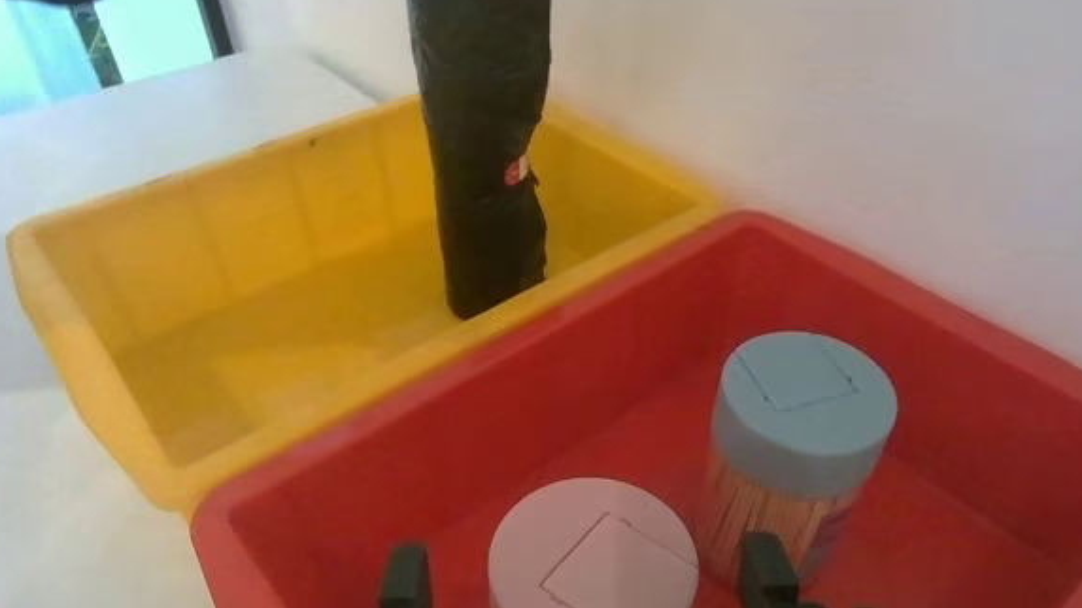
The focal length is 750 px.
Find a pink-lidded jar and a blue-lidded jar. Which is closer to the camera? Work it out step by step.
Pink-lidded jar: at (591, 588), depth ~ 16.9 cm
Blue-lidded jar: at (805, 425), depth ~ 20.4 cm
Comparison: 16.9 < 20.4
Answer: pink-lidded jar
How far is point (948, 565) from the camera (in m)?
0.264
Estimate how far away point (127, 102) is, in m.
0.533
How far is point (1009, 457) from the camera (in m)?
0.257
